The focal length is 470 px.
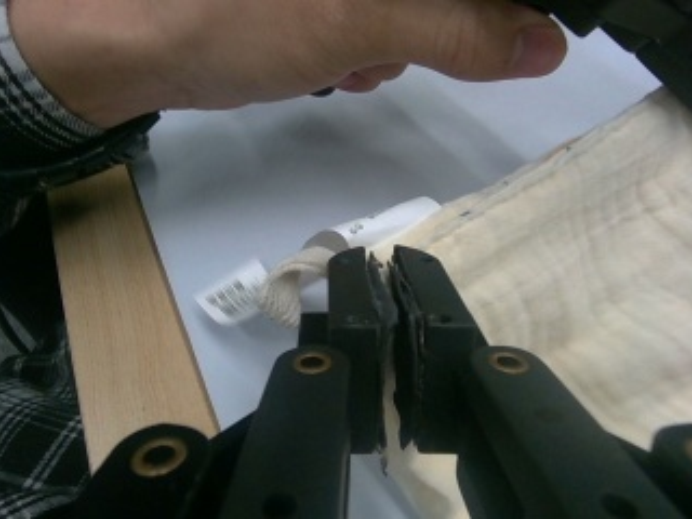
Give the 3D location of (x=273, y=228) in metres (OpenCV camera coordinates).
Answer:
(-0.031, -0.013, 0.198)

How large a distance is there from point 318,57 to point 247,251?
86 mm

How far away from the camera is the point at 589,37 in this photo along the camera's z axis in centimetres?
24.7

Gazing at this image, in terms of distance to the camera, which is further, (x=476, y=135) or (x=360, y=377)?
(x=476, y=135)

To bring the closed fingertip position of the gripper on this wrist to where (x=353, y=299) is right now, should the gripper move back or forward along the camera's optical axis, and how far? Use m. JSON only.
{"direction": "back", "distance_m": 0.027}

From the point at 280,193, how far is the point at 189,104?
0.186ft

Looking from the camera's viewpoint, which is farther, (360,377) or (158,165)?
(158,165)

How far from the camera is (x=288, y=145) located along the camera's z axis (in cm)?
22.5

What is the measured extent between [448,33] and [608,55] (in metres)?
0.158

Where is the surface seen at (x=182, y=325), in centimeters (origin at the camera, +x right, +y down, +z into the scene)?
(-6.4, 2.6, 18.2)

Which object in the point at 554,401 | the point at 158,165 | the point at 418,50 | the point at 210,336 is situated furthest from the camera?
the point at 158,165

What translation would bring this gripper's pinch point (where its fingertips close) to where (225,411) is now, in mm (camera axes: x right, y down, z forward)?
(-48, 45, 45)

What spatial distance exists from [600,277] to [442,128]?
0.101m

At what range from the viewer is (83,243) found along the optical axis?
229 mm

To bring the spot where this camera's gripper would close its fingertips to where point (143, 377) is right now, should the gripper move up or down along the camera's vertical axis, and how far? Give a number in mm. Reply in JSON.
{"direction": "down", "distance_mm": 41}

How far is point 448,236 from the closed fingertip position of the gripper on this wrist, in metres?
0.027

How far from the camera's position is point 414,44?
130mm

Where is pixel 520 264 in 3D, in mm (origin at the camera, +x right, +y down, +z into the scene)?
(52, 2, 142)

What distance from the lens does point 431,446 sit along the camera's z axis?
7.8 centimetres

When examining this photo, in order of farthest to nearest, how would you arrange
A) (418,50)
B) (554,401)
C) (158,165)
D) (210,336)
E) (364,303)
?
(158,165) → (210,336) → (418,50) → (364,303) → (554,401)

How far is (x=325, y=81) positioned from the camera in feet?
0.474

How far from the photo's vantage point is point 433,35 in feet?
0.418

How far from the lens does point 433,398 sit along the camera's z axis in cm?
7.7

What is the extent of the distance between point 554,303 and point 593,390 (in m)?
0.027

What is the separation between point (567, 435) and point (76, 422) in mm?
263

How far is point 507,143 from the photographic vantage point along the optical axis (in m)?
0.210

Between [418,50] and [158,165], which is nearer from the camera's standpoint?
[418,50]
